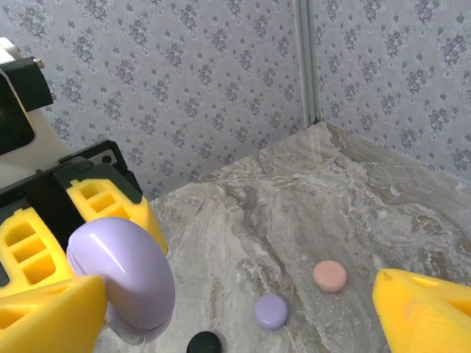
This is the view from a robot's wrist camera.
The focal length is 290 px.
**Is the black disc seen at (204, 342) left or right of the fingertips from this viewpoint?
(A) right
(B) left**
B

**in this photo, which way does the pink disc seen at (329, 275) have to slide to end up at the black disc seen at (204, 342): right or left?
(A) left
(B) right**
A

**Where is the black disc seen at (204, 342) vertically in the frame compared to the pink disc seen at (329, 275), up or down?
(A) up
(B) down**
B

